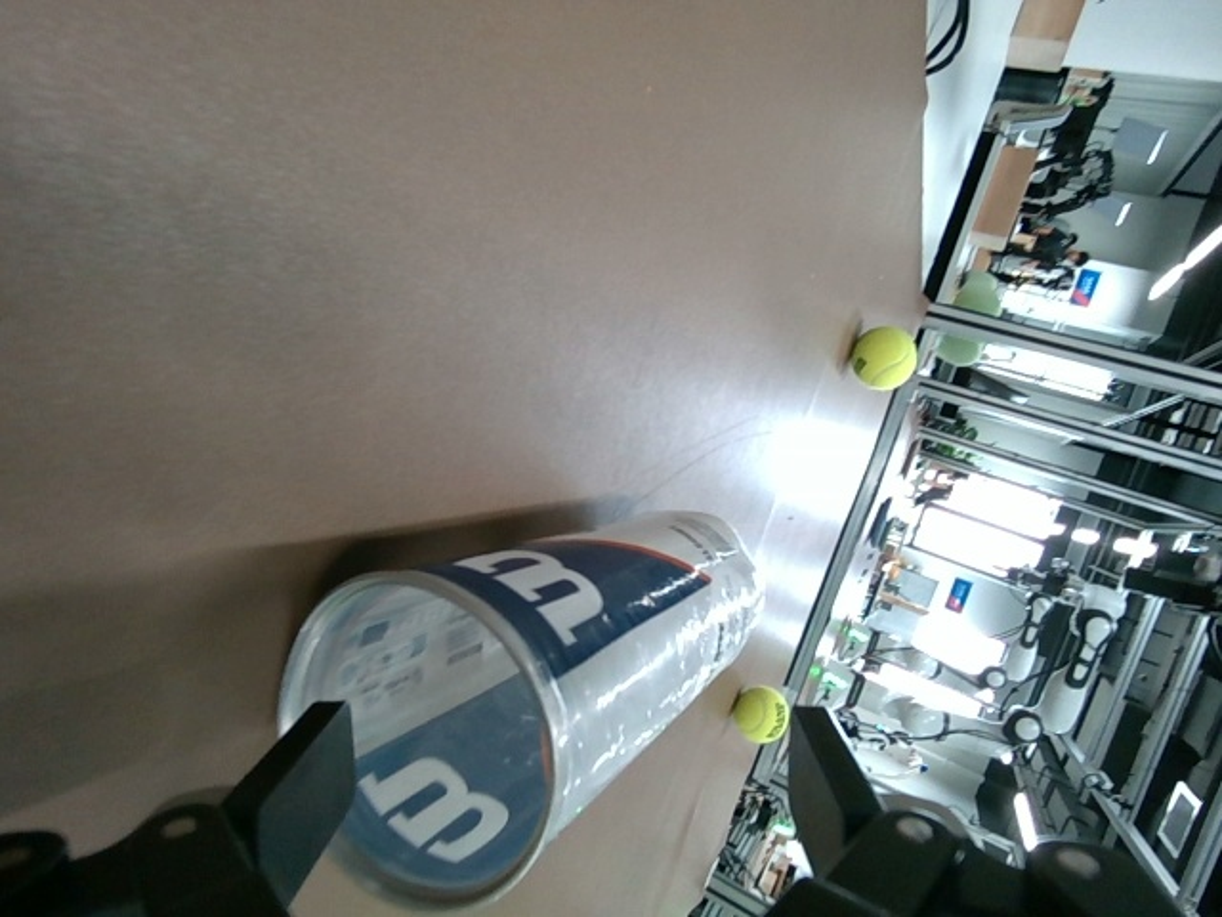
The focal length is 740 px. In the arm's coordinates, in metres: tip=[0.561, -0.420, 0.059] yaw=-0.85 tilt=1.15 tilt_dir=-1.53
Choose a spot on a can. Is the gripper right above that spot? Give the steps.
Can: pixel (571, 629)
Spot straight below the gripper: (570, 746)
Offset right in the image ≈ 0.022 m
Offset up in the image ≈ 0.010 m
Image right, in the arm's axes = (cos(yaw), sin(yaw)) = (cos(-0.85), sin(-0.85)) = (0.660, -0.751)
Image up, in the arm's axes = (-sin(yaw), cos(yaw)) = (0.751, 0.660)
Move = offset right × image right + offset up × image up = 0.022 × (0.660, -0.751) + 0.010 × (0.751, 0.660) = (0.022, -0.010) m
Goal = tip + move = (0.561, -0.420) + (0.022, -0.010) = (0.583, -0.430) m
Distance to move = √(0.022² + (-0.010)²) = 0.024 m
Lined up (within 0.02 m)? 0.024 ≥ 0.02, so no
